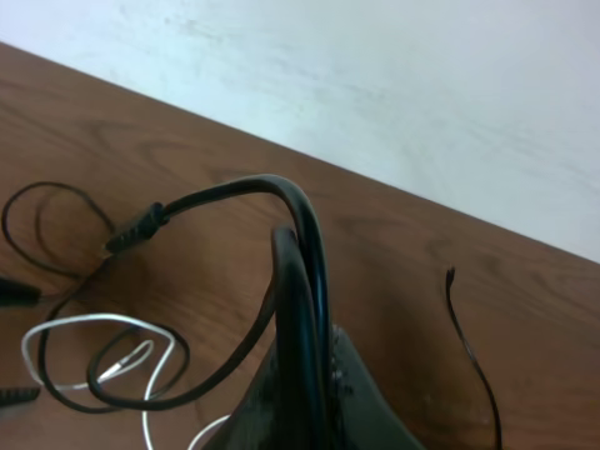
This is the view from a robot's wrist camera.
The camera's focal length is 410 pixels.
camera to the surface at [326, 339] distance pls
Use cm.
It's roughly 8.1 cm from the lens.
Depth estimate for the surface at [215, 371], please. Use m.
It's 0.439 m away.
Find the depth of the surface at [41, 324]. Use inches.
Estimated at 17.1 in.
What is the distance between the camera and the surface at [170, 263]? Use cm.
I'd say 50.5 cm.
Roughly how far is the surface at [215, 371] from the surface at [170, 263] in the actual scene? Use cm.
Just about 14.7 cm.
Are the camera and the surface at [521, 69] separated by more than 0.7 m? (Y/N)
N
